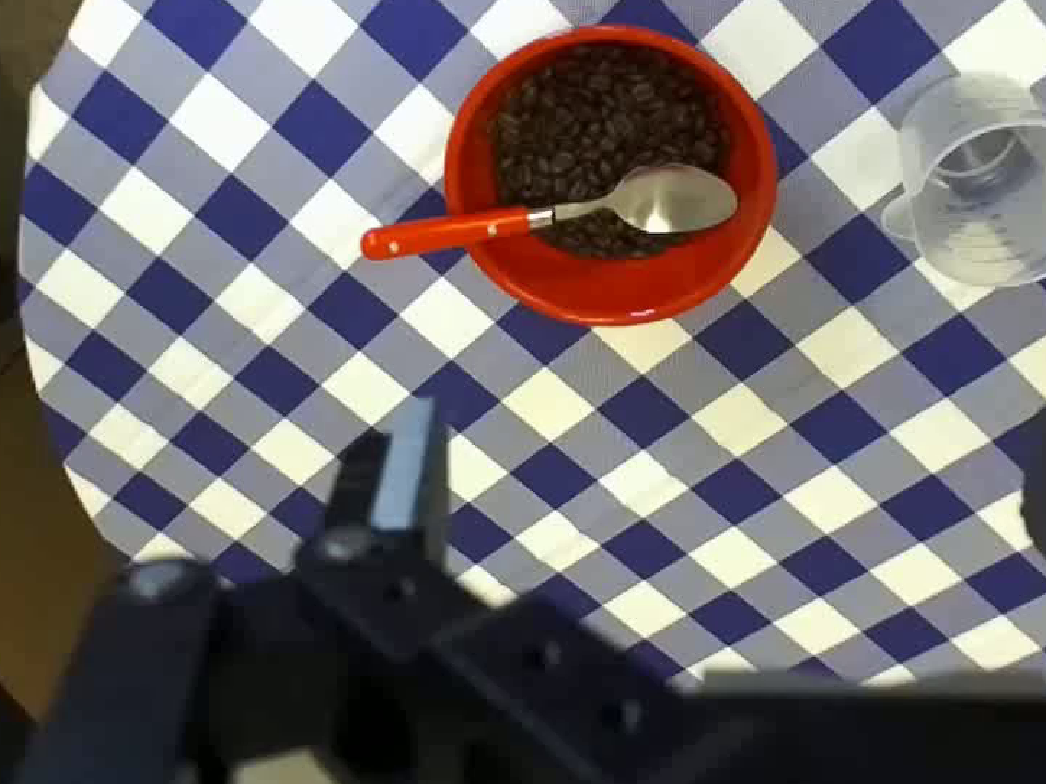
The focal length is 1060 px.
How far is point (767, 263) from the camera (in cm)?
60.2
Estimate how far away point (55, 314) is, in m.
0.696
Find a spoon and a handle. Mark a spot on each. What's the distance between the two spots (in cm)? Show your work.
Spoon: at (671, 199), depth: about 55.8 cm
Handle: at (447, 233), depth: about 54.2 cm
Gap across the image: about 11.8 cm
Depth gap = 55.8 - 54.2 = 1.6 cm
Straight-line distance = sqrt(gap across the image^2 + depth gap^2) = sqrt(11.8^2 + 1.6^2) = 11.9 cm
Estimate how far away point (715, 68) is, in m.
0.501
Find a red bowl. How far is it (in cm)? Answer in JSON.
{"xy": [587, 290], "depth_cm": 59.9}
